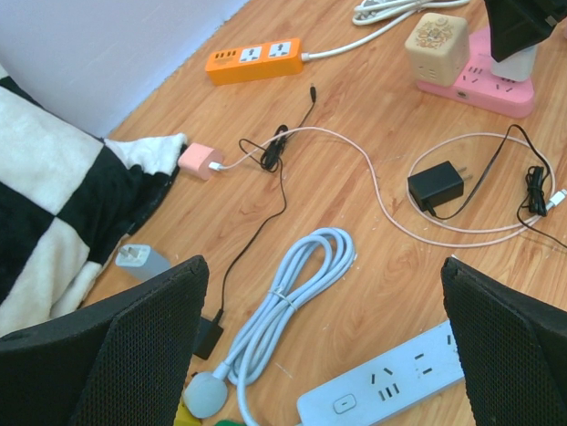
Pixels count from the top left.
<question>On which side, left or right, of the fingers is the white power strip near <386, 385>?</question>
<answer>Right</answer>
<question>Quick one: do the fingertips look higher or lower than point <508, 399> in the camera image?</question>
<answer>Higher</answer>
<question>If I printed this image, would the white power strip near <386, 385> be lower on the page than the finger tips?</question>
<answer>Yes</answer>
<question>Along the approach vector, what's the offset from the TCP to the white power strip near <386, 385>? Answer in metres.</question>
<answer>0.014 m</answer>
